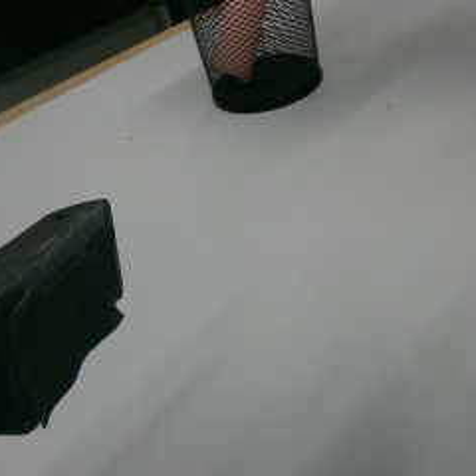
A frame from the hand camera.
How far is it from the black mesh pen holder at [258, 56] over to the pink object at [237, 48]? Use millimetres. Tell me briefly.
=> ~33 mm
